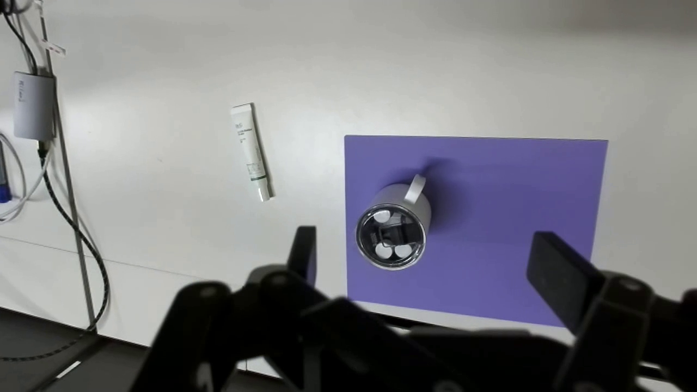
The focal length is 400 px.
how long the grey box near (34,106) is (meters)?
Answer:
Roughly 0.105 m.
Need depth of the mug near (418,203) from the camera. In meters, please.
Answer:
Roughly 0.498 m.
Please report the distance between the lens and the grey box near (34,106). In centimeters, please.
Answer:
Roughly 65.1 cm.
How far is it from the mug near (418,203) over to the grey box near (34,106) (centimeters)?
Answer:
Roughly 63.8 cm.
